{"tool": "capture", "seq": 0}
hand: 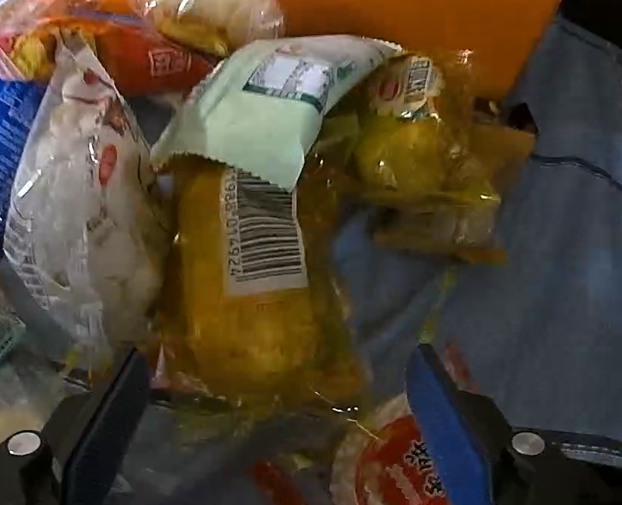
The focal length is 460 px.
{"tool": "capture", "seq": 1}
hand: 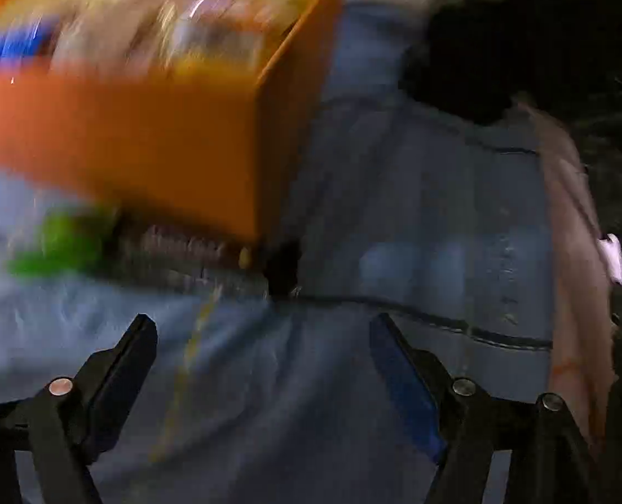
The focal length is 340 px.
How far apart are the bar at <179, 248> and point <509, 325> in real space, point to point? 20.4 centimetres
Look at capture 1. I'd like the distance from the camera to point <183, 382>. 15.2 centimetres
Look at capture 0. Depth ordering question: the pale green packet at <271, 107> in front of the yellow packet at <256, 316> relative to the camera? nope
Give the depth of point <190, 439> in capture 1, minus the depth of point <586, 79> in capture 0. -15.7 centimetres
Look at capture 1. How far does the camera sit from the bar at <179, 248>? 18.0 centimetres
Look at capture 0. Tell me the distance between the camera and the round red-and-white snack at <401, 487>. 15.7 centimetres
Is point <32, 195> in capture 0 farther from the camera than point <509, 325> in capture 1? nope
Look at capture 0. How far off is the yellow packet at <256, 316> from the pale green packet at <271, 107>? 7.0 centimetres
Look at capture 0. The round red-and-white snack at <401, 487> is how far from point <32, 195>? 16.8 centimetres
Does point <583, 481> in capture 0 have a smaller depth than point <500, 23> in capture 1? yep
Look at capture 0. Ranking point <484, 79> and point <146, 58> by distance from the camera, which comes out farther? point <484, 79>
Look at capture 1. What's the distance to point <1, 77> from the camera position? 9.5 centimetres
